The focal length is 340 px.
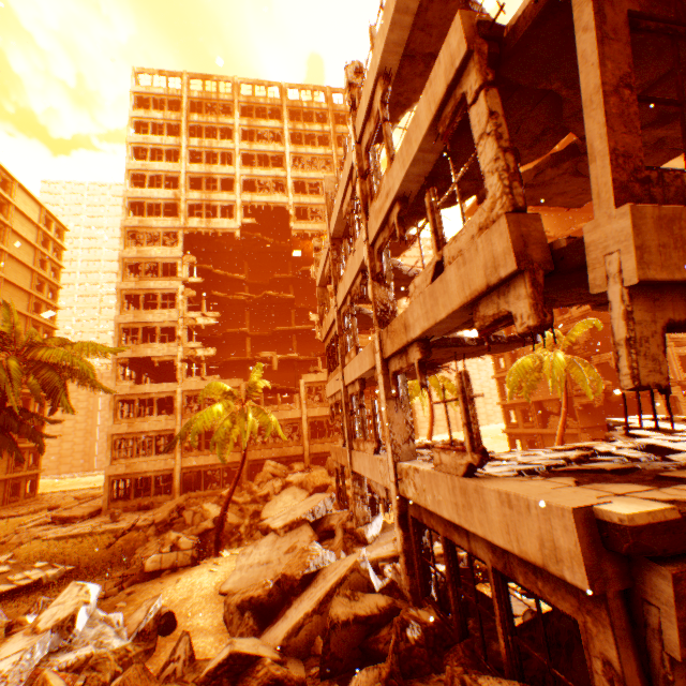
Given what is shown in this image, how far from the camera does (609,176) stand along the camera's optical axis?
3.06 m

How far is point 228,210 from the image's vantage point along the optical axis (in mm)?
35000

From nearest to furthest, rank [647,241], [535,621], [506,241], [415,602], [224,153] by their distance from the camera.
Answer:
[647,241]
[506,241]
[535,621]
[415,602]
[224,153]

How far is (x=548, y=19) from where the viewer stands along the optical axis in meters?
3.88

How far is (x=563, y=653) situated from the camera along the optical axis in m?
4.46

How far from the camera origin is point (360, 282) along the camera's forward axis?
34.2 ft

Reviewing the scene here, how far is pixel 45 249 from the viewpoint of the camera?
44.9 meters

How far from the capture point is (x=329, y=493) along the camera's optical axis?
48.8 ft

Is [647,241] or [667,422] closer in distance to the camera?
[647,241]

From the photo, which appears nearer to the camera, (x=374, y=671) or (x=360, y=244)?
(x=374, y=671)

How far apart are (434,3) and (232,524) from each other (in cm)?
2212

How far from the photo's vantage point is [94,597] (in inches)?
343

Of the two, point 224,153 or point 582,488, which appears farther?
point 224,153

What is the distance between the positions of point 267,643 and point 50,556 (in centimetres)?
1727

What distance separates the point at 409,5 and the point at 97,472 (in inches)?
2920

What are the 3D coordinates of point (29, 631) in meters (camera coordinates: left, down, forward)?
(7.12, 6.56, 7.79)

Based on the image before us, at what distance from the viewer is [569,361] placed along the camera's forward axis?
22.8m

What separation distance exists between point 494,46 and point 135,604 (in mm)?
16669

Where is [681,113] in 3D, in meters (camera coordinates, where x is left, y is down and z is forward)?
(-3.34, -2.27, 3.39)

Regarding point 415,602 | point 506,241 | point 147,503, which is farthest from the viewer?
point 147,503

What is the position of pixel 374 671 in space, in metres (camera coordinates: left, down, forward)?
(-0.48, 4.98, 5.20)

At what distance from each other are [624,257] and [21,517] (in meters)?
38.0

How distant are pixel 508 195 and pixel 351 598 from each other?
7.43m
